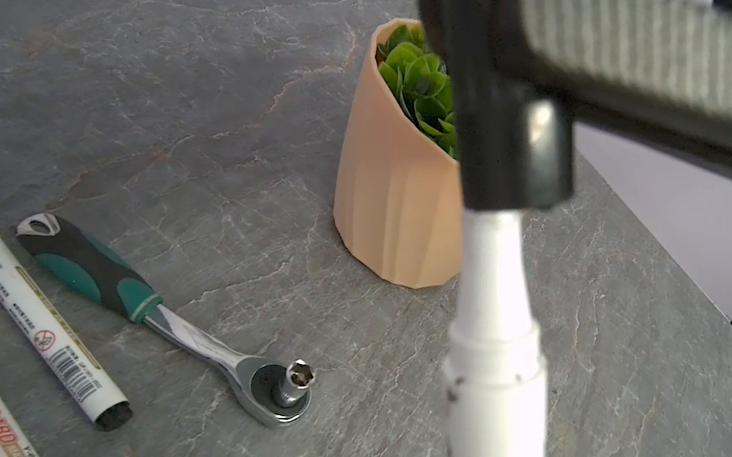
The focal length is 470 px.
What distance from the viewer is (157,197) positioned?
326 mm

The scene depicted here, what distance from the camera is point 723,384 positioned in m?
0.417

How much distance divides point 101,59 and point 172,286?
0.557ft

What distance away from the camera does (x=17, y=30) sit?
0.367 meters

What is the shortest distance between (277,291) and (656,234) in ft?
1.734

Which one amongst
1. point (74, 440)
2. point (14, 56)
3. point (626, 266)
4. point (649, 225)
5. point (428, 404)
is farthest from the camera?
point (649, 225)

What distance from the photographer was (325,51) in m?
0.491

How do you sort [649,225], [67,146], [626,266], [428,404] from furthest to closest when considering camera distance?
[649,225] > [626,266] > [67,146] > [428,404]

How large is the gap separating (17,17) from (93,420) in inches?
10.21

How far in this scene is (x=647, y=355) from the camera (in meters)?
0.401

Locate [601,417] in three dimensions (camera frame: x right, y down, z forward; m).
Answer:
(0.186, 0.141, 0.336)

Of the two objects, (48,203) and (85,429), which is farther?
(48,203)

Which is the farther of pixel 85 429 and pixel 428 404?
pixel 428 404

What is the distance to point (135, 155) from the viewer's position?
339 millimetres

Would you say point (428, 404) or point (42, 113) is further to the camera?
point (42, 113)

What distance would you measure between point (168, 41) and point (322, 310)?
0.231 m

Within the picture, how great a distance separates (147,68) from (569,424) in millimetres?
382

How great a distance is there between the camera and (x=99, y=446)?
234 mm

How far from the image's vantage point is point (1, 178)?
0.985ft

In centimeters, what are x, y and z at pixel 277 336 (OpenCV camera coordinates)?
(-4.8, 6.0, 29.2)

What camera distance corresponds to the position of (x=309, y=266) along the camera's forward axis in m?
0.331

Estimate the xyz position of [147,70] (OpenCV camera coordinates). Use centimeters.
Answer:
(-14.1, -9.7, 38.8)

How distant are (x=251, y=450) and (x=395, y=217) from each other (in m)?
0.140
